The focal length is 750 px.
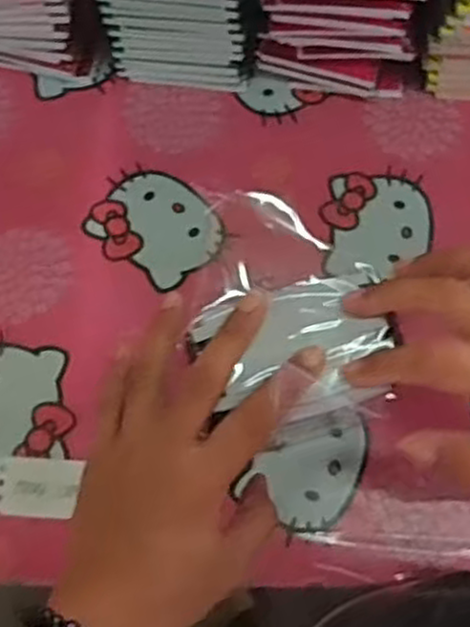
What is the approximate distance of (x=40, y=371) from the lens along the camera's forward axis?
0.48 metres

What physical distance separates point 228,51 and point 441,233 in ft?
0.62

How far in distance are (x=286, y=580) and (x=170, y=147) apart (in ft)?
0.93

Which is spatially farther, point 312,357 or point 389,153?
point 389,153

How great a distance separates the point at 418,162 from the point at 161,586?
1.044ft

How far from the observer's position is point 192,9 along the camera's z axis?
0.45 m

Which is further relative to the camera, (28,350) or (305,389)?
(28,350)

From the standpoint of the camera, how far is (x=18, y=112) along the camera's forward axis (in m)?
0.53

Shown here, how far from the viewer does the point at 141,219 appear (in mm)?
503

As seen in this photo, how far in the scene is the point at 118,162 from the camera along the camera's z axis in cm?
51.2

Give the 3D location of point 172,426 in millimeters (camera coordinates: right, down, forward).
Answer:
(-27, 49, 345)

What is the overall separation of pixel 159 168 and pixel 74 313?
11.3cm

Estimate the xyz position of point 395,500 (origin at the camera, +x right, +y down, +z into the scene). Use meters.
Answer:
(0.096, 0.109, 0.463)

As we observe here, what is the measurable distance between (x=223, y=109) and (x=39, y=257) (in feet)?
0.53

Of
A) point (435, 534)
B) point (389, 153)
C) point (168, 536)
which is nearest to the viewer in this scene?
point (168, 536)

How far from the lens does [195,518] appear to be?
1.112 ft

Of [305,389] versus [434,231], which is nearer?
[305,389]

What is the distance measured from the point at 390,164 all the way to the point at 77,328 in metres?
0.24

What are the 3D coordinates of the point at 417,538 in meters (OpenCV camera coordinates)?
(0.108, 0.130, 0.459)

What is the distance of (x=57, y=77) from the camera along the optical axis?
0.53 meters

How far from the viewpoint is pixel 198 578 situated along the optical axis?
0.34 metres

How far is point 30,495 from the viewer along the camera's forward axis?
1.536 ft

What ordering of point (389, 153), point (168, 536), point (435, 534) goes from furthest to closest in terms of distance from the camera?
point (389, 153) > point (435, 534) > point (168, 536)
